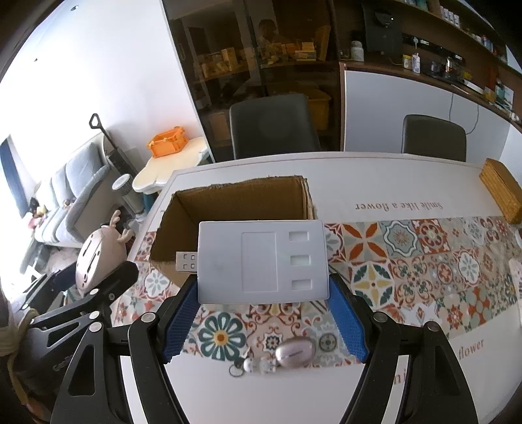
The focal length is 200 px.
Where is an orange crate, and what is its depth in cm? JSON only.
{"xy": [168, 142], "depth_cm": 130.7}
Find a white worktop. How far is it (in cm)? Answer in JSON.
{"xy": [407, 183], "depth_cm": 46.3}
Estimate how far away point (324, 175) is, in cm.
53.0
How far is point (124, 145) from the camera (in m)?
1.555
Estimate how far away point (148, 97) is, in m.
1.208
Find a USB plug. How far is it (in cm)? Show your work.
Location: (186, 261)
Endpoints: (186, 251), (186, 272)
Size in pixels = 272 - 251 = 21 px
Actual size ≈ 1.2 cm
Depth = focal length · actual size / size in pixels = 200 · 1.2 / 21 = 11.4 cm
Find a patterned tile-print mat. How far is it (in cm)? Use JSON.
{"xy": [424, 261], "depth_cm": 31.6}
